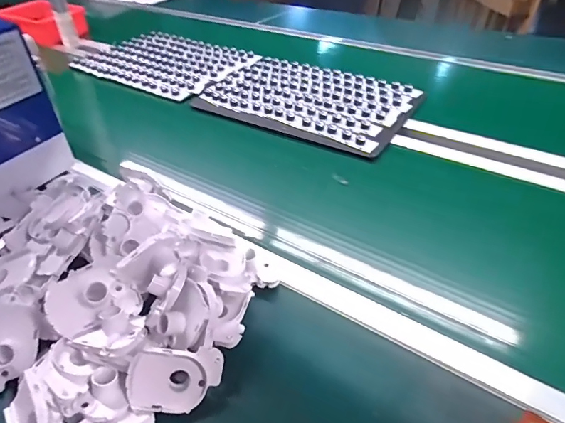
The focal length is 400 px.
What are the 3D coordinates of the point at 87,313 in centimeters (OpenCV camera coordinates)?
(-22.7, 11.9, 45.2)

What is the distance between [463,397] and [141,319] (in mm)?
377

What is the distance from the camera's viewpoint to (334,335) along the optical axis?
1.723ft

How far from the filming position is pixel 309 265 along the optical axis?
1.962ft

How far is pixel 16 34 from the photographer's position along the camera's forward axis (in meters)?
0.569

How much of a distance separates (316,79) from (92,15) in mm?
1360

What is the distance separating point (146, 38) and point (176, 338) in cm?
111.9

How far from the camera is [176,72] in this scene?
3.577 ft

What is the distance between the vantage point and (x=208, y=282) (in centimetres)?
47.8

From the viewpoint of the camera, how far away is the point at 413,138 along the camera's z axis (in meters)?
0.890

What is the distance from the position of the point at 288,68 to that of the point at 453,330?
2.689 feet

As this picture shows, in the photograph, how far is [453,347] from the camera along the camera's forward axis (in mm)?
508

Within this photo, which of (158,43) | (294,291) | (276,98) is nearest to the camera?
(294,291)

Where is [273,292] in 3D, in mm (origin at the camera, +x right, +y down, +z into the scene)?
(-13, 113, 558)

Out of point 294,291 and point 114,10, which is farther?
point 114,10

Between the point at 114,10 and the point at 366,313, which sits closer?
the point at 366,313

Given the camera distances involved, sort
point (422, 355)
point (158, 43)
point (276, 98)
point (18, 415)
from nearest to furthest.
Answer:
point (18, 415) < point (422, 355) < point (276, 98) < point (158, 43)

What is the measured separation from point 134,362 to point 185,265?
0.128 metres

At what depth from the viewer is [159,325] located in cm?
46.9

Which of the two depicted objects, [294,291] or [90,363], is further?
[294,291]

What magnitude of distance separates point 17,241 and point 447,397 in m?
0.603

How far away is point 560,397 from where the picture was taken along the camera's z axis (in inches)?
17.61

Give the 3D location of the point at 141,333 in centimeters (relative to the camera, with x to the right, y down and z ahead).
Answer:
(-15.7, 13.6, 43.4)
